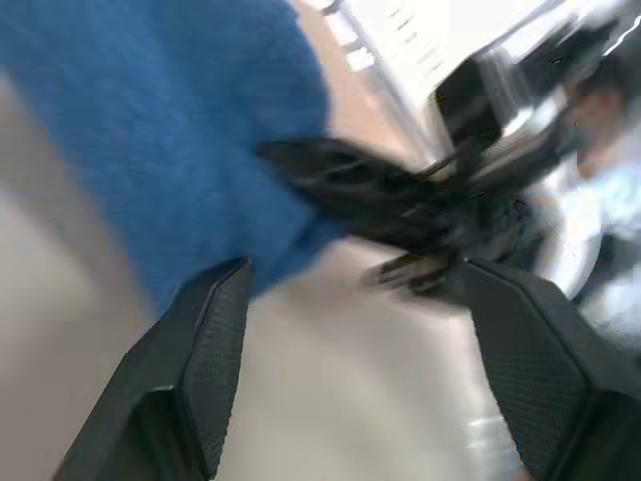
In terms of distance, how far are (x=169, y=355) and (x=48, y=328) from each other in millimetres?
48

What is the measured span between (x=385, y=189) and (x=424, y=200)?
0.01 meters

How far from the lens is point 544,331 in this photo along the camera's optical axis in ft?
0.21

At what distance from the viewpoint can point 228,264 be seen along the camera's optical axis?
88 mm

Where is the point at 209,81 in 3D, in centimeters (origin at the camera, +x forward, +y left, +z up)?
(10.4, 3.0, 4.3)

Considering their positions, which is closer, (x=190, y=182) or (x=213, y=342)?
(x=213, y=342)

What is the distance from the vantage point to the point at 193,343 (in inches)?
2.48

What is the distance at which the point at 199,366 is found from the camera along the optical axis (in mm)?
63

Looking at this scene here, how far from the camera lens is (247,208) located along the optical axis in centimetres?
11.0

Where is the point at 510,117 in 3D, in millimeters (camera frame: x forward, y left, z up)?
(144, -70, 46)

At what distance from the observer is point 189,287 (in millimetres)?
78

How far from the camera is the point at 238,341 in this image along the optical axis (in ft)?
0.28

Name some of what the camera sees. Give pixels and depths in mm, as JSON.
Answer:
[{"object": "sock", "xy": [151, 120], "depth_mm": 91}]

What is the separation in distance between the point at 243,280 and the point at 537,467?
6.6 centimetres

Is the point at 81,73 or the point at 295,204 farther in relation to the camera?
the point at 295,204

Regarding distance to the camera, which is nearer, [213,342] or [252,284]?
[213,342]

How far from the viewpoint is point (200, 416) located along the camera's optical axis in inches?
2.46

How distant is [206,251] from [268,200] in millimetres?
24
